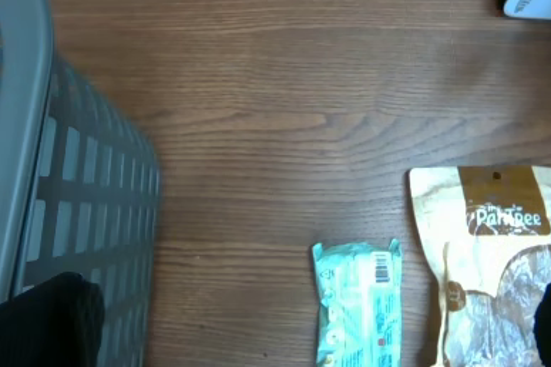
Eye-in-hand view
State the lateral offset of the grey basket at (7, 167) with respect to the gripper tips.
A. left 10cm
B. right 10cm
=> A. left 10cm
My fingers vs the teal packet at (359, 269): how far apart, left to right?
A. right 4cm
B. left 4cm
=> A. right 4cm
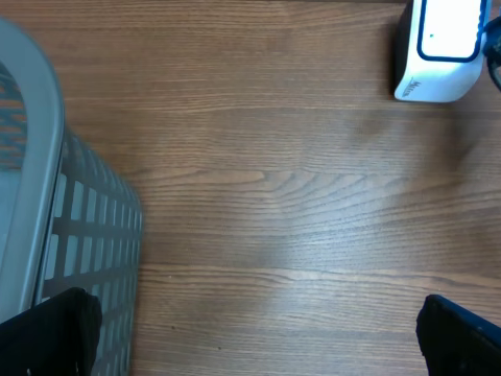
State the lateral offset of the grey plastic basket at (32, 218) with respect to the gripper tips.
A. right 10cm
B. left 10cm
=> B. left 10cm
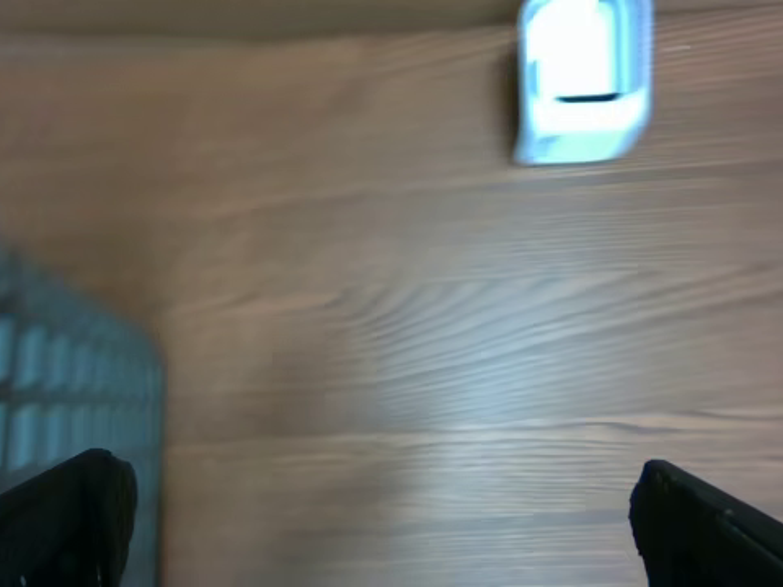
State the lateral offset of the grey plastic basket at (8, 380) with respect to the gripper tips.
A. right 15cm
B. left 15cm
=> B. left 15cm
